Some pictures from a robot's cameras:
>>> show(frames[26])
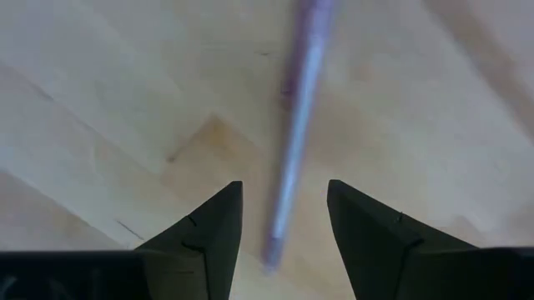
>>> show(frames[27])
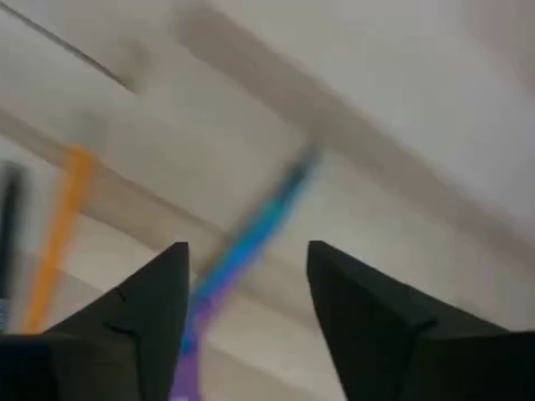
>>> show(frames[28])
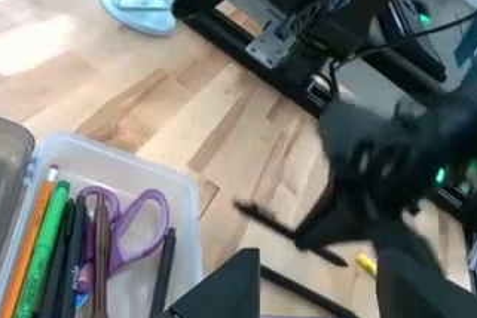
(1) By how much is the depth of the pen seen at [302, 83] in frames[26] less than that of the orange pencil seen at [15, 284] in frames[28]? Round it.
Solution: 21 cm
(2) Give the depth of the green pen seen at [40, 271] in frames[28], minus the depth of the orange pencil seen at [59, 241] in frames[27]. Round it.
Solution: 17 cm
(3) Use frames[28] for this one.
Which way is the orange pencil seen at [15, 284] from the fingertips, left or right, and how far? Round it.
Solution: left 18 cm
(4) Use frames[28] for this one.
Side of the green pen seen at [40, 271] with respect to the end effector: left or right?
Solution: left
